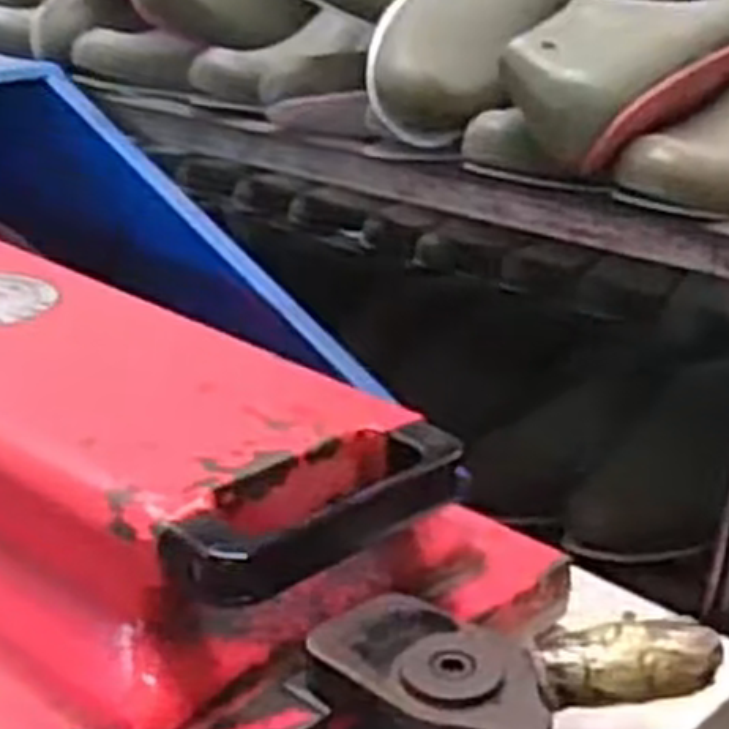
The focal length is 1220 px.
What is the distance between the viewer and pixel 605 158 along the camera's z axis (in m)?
0.676

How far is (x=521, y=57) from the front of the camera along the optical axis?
0.683 metres

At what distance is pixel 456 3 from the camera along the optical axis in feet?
2.533

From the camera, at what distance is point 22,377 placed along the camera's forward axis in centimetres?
63.3

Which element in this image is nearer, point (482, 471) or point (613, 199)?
point (613, 199)

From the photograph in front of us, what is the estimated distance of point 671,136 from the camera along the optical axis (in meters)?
0.694

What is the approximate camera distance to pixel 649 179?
2.195 feet

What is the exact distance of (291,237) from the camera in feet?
4.465

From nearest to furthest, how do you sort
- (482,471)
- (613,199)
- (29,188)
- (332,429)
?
(332,429) → (613,199) → (482,471) → (29,188)

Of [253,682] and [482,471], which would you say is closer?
[253,682]

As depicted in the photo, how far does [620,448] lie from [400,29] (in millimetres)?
326

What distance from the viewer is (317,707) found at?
1.748 feet

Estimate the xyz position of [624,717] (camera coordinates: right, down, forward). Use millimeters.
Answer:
(125, 169, 576)

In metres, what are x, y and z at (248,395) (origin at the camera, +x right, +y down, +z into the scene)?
(-0.056, 0.015, 0.611)

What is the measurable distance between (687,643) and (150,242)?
531 mm

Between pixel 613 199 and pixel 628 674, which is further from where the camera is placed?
pixel 613 199

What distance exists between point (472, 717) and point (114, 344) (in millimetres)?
293

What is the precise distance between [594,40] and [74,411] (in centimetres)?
35.4

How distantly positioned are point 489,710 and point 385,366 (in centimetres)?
46.6

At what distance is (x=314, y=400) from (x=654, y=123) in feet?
0.836

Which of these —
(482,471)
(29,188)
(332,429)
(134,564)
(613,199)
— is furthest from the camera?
(29,188)

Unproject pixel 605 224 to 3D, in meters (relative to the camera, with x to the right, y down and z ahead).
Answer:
(0.144, -0.083, 0.722)

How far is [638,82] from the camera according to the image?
0.682 meters
